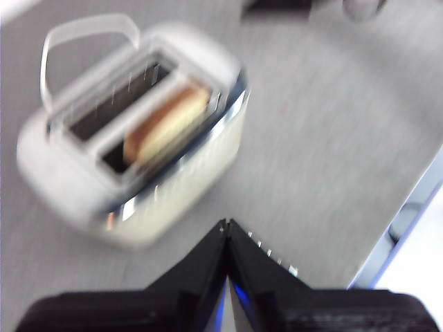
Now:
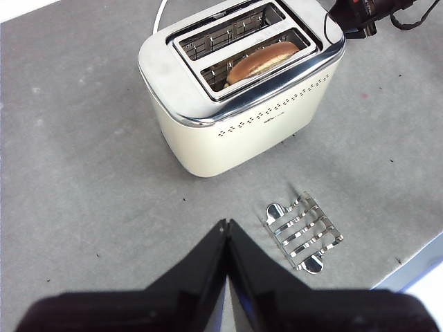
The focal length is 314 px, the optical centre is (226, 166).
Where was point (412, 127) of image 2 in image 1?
[336, 129]
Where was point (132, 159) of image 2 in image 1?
[55, 245]
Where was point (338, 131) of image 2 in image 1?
[268, 152]
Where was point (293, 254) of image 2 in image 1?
hidden
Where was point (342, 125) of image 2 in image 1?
[270, 144]
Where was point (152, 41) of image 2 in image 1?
[29, 130]
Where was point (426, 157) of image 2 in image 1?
[356, 156]
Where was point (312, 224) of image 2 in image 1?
hidden
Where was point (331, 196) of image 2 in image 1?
[276, 224]
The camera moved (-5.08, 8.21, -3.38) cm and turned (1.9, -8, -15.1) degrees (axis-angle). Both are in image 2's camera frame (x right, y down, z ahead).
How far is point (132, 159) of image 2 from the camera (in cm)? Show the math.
Match in image 1: (55, 245)
Lens distortion: small
Without the rotation = (55, 245) rotated by (-1.9, 8, 15.1) degrees = (92, 211)
Parallax in y = 211 - 159 = 52 px
Pixels from centre = 211 - 166 = 45 px
Depth = (focal length * move down - pixels from centre * move ahead) / parallax = (314 * 8.21 - 45 * (-3.38)) / 52 = (2577.94 - (-152.1)) / 52 = 2730.04 / 52 = 52.5 cm
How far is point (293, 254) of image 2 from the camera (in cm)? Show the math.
Match in image 1: hidden, so can't triangulate
Estimated depth ~ 46.4 cm
